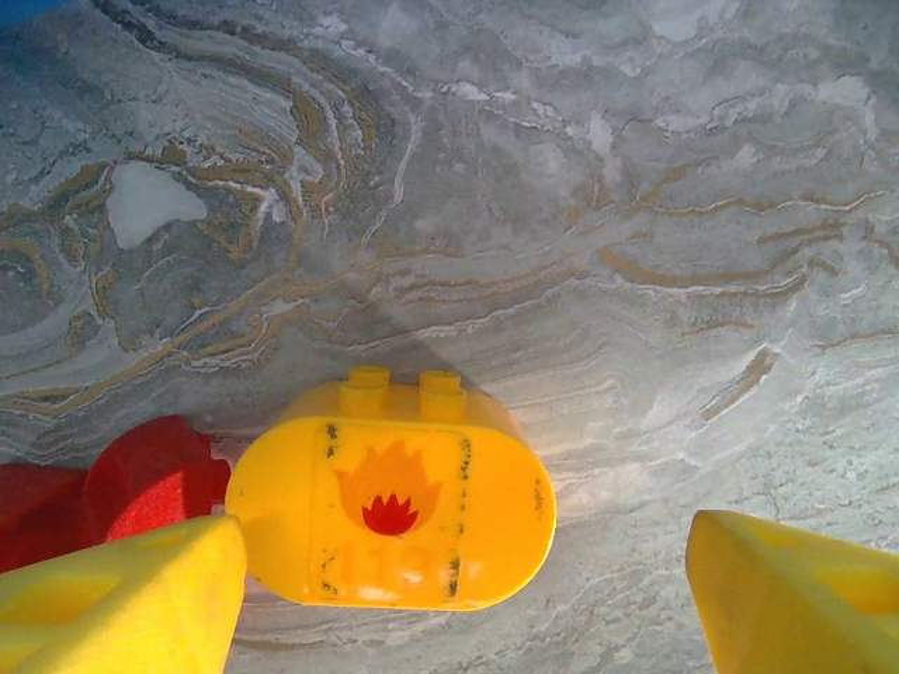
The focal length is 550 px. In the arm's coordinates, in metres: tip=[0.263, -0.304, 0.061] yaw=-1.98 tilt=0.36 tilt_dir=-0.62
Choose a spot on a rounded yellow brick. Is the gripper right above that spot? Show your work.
Rounded yellow brick: at (391, 506)
Spot straight below the gripper: (458, 515)
Gap right in the picture ≈ -0.013 m
Gap up in the picture ≈ 0.002 m
Picture right, in the arm's axes = (cos(yaw), sin(yaw)) = (cos(-1.98), sin(-1.98)) = (-0.398, -0.917)
Picture up, in the arm's axes = (-sin(yaw), cos(yaw)) = (0.917, -0.398)
Move = gap right · picture right + gap up · picture up = -0.013 · (-0.398, -0.917) + 0.002 · (0.917, -0.398) = (0.007, 0.011) m
Goal = tip + move = (0.263, -0.304) + (0.007, 0.011) = (0.270, -0.293) m
Distance to move = √(0.007² + 0.011²) = 0.013 m
Lined up (within 0.02 m)? 0.013 < 0.02, so yes
